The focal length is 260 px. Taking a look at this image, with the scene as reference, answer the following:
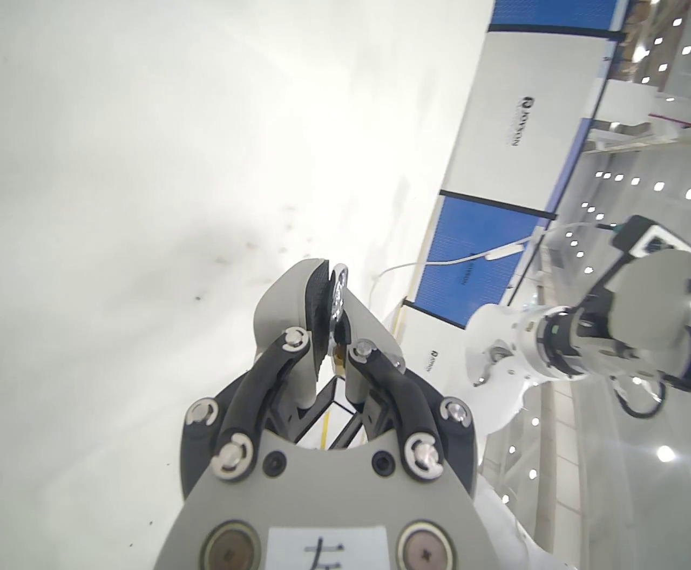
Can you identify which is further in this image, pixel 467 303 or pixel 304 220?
pixel 467 303

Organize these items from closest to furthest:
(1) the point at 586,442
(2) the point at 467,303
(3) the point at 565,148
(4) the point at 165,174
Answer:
(4) the point at 165,174
(3) the point at 565,148
(2) the point at 467,303
(1) the point at 586,442

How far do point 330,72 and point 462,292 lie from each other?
343.5 centimetres

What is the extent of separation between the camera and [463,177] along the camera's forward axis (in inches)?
108.31

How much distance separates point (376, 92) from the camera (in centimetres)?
20.8

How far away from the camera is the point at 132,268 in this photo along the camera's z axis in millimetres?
112

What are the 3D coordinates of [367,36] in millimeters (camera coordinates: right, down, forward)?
(22, -176, 172)

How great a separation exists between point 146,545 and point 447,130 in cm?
63.3

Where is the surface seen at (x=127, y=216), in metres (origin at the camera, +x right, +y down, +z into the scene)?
(-0.086, -0.029, 0.102)

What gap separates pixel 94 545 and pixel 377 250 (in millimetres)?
391

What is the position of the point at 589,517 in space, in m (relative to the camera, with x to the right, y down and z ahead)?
(3.575, 3.265, 3.123)

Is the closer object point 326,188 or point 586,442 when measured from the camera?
point 326,188

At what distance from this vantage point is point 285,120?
0.147 m

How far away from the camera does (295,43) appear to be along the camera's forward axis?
0.130 m

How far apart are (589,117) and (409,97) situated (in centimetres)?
289.6

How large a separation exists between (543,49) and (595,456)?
539.9cm

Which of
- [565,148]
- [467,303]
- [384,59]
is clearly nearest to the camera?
[384,59]

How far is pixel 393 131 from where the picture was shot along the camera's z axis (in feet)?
0.854

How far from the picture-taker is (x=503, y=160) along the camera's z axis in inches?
96.94

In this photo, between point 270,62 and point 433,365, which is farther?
point 433,365

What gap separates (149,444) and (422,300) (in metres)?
3.747

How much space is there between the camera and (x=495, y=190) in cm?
261.4

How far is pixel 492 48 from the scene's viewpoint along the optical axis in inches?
84.15
